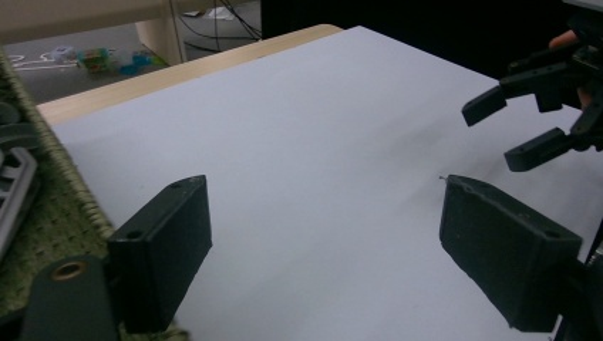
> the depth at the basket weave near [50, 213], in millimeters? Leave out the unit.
271
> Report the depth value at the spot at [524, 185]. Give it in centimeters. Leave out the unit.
34.5
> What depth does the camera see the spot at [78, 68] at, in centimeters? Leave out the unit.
174.0
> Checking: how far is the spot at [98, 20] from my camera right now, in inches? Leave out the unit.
53.8
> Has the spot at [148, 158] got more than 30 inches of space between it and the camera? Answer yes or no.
no
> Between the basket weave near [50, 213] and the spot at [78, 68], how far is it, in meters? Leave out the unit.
1.901
